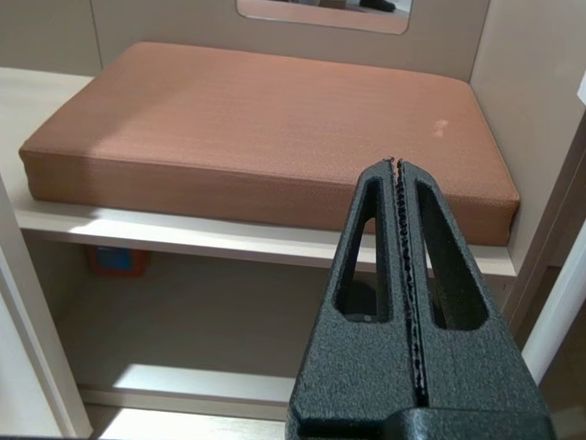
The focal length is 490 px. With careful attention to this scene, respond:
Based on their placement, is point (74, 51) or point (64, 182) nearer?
point (64, 182)

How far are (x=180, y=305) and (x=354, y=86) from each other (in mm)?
564

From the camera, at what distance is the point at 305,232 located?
0.696 metres

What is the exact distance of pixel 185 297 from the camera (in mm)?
1054

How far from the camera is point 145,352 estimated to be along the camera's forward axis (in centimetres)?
95.9

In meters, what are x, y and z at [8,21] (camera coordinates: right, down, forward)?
(-0.563, -0.397, 1.018)

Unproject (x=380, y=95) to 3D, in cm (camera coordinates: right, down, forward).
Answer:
(16.1, -22.6, 86.6)

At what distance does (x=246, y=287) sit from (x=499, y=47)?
695 millimetres

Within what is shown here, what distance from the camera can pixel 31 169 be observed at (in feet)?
2.288

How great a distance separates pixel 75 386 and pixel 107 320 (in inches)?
7.64

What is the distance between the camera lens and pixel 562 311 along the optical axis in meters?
0.572

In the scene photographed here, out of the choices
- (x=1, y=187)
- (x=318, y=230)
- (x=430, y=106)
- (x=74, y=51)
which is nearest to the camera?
(x=1, y=187)

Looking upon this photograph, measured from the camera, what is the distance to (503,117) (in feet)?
2.445

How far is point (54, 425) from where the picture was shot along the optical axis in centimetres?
79.5

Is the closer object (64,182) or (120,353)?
(64,182)

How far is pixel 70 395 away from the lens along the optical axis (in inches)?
32.12

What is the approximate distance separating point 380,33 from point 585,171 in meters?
0.553

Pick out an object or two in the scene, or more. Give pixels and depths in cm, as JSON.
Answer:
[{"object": "brown cushion", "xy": [269, 117], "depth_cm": 76.9}]
